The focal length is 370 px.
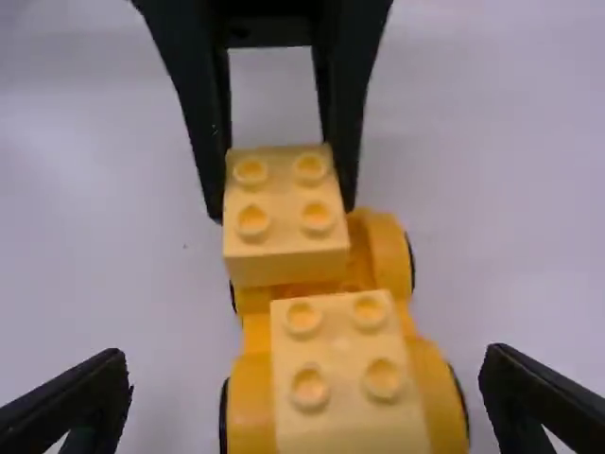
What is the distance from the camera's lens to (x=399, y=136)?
8.32 inches

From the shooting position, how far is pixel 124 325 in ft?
0.461

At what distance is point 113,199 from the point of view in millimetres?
185

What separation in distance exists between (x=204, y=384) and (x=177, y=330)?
0.024 meters

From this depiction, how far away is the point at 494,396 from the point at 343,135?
0.078m

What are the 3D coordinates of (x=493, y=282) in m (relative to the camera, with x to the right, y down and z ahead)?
(0.076, 0.020, 0.148)

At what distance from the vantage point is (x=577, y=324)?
0.135m

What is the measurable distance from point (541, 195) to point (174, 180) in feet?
0.602

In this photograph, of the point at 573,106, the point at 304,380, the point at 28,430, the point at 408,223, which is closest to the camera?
the point at 28,430

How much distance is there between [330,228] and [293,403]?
43 millimetres

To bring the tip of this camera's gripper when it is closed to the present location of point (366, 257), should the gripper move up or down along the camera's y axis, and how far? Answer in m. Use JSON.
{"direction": "up", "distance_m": 0.026}

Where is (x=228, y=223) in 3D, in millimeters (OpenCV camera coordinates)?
(-20, -2, 100)

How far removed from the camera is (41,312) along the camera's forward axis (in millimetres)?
145

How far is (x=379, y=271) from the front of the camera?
118 mm

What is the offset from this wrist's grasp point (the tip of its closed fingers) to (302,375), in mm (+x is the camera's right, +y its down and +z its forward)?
(-1, -1, -8)

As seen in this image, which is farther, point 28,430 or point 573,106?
point 573,106

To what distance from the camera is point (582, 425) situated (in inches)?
2.43

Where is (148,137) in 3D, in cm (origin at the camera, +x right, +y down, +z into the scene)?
(-9.1, -5.5, 21.7)

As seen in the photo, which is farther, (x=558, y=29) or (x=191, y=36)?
(x=558, y=29)

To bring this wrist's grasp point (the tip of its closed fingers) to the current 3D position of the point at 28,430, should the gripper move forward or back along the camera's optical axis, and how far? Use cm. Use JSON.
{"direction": "back", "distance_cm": 3.2}

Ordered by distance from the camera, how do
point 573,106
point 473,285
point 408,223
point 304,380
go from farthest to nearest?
point 573,106
point 408,223
point 473,285
point 304,380

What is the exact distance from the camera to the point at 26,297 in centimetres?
14.9

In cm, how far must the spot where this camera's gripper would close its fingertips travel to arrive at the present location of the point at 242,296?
3.2

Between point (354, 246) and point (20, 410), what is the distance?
9.7cm

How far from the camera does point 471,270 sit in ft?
0.498

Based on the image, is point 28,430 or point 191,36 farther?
point 191,36
